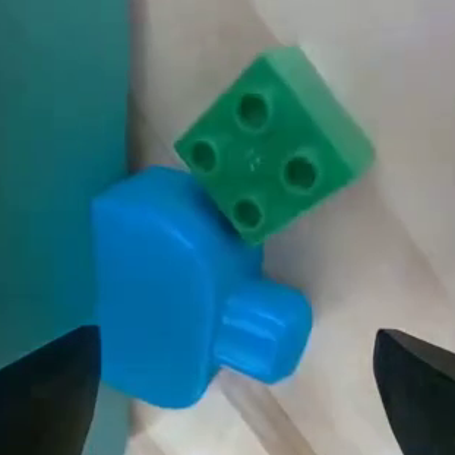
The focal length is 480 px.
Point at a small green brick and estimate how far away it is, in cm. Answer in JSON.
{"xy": [274, 148], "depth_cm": 10.3}
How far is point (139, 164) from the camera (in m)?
0.148
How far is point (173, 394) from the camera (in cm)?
13.8
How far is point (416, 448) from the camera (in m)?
0.090
